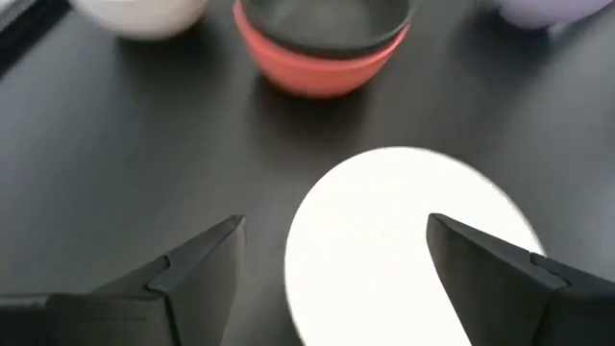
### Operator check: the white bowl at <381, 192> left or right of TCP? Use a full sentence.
In this image, the white bowl at <381, 192> sits on the gripper's right.

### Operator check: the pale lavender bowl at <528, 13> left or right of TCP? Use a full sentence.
In this image, the pale lavender bowl at <528, 13> sits on the gripper's right.

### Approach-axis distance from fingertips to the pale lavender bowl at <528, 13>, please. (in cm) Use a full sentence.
Only counting the approach direction, the pale lavender bowl at <528, 13> is forward of the fingertip plane by 31.3 centimetres.

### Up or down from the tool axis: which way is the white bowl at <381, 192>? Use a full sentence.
To aim directly at the white bowl at <381, 192>, the end effector must shift, in its own frame, down.

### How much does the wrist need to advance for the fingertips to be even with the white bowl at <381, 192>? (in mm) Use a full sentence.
Measured along the approach axis, the fingertips are short of the white bowl at <381, 192> by 109 millimetres.

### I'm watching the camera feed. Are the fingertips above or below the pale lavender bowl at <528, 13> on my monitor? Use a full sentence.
In the image, the fingertips are below the pale lavender bowl at <528, 13>.

